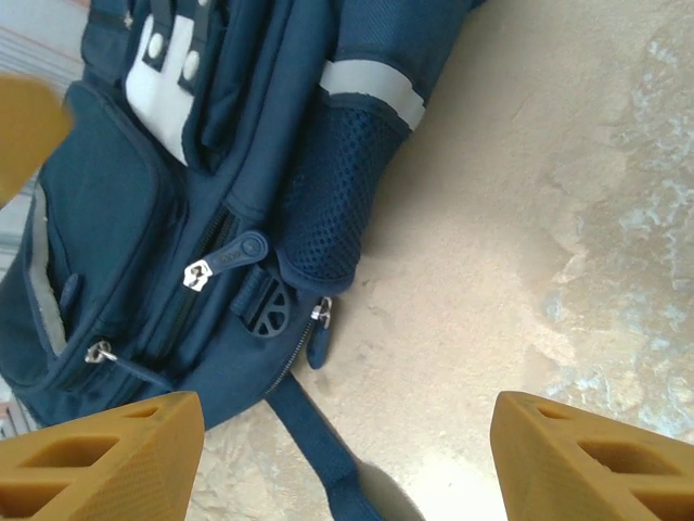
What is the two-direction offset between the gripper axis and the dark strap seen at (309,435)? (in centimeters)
left by 2.0 centimeters, then down by 10.8 centimeters

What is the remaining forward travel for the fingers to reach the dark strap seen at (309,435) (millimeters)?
86 millimeters

